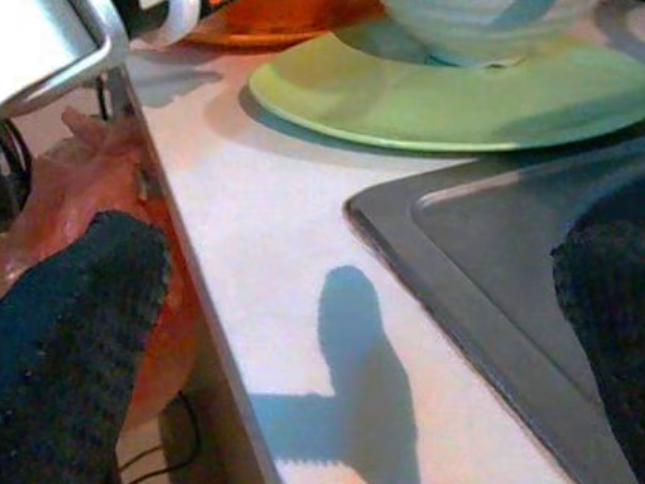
How much distance separates the camera from the point at (48,9), in millimetres? Answer in a sentence.
=> The camera is separated from the point at (48,9) by 225 millimetres.
How much distance separates the camera from the point at (343,307), in millimetres? Answer in a sentence.
=> The camera is separated from the point at (343,307) by 209 millimetres.
How much distance separates the camera from the point at (507,409), in millimetres? Answer in a sentence.
=> The camera is separated from the point at (507,409) by 169 millimetres.
How much distance separates the camera from the point at (450,399), in millimetres? Answer in a sentence.
=> The camera is separated from the point at (450,399) by 171 millimetres.
How much distance separates the camera from the point at (86,412), in millimetres? Answer in a sentence.
=> The camera is separated from the point at (86,412) by 76 millimetres.
How much distance separates the camera from the point at (121,194), in millimetres? Answer in a sentence.
=> The camera is separated from the point at (121,194) by 459 millimetres.
Is the point at (496,450) out past 120 millimetres from the camera?
=> yes
